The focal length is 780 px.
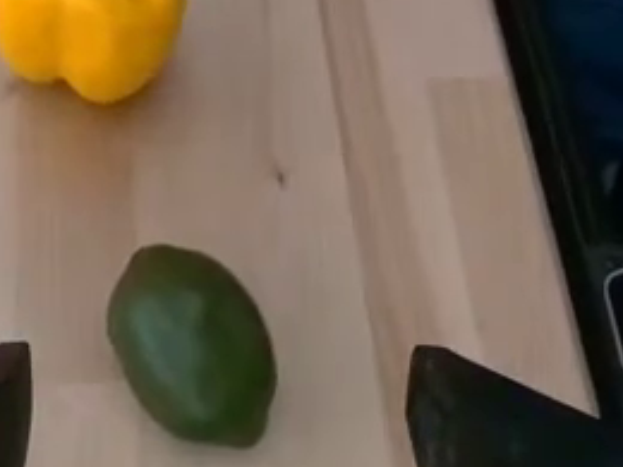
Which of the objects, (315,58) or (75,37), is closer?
(75,37)

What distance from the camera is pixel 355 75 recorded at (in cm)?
37.1

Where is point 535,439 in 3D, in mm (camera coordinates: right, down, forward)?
(21, 20, 81)

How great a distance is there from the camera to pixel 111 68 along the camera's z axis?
282 mm

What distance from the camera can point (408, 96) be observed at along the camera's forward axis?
1.233 ft

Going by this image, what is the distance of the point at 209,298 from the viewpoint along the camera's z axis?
0.850 feet

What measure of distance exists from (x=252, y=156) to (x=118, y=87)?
69 millimetres

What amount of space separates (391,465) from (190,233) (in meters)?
0.119

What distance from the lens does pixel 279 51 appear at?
36.2 centimetres

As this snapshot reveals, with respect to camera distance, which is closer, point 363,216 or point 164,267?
point 164,267

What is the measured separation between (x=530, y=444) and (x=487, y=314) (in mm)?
270

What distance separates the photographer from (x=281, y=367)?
30.7 cm

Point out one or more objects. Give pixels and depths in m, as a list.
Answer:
- green avocado (192, 346): 0.250 m

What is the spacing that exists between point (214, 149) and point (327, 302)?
8.0cm

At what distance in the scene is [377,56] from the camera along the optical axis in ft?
1.243

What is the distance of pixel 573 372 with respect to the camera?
0.350 meters

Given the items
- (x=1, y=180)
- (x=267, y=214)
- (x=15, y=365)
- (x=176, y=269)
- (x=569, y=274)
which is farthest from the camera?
(x=569, y=274)

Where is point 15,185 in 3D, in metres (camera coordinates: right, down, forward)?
(-0.119, -0.020, 0.297)
